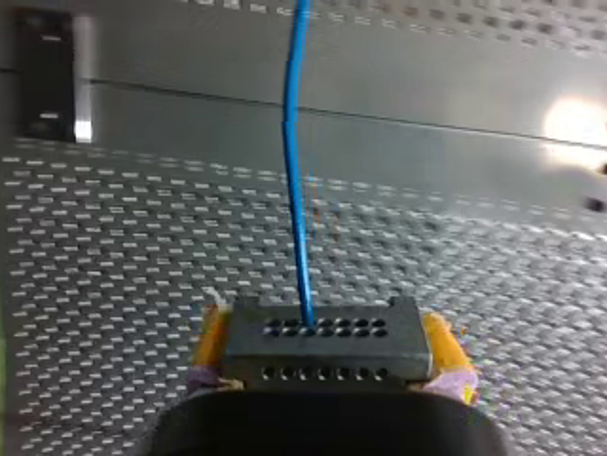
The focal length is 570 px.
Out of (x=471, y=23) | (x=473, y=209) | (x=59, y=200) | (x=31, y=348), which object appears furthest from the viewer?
(x=31, y=348)

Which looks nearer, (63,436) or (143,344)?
(143,344)

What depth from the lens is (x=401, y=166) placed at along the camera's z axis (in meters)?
0.457

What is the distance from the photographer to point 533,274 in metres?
0.470

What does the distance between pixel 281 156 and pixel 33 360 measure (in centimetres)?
30.1

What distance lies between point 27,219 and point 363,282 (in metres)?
0.292

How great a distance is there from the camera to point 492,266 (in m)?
0.471

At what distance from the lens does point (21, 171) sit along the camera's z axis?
19.16 inches

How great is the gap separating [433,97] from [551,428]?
31.1cm

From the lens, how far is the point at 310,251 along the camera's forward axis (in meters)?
0.482

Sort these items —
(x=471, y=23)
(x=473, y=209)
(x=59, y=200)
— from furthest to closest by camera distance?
1. (x=59, y=200)
2. (x=473, y=209)
3. (x=471, y=23)

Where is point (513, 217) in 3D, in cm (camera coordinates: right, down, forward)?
(17.0, -0.8, 45.9)

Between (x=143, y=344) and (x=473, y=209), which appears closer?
(x=473, y=209)

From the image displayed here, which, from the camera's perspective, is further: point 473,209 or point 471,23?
point 473,209

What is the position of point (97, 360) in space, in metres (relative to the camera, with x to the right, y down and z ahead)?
(-0.188, 0.121, 0.527)

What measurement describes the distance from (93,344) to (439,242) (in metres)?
0.322

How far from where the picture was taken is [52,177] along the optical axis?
486 millimetres

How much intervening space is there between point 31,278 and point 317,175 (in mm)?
270

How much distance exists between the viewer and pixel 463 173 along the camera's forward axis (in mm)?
454

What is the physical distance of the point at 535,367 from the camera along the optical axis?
49.0 cm

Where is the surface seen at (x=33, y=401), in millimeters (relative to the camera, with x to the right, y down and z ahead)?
(-255, 164, 545)

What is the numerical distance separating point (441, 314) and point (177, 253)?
0.763ft

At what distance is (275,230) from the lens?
1.575ft
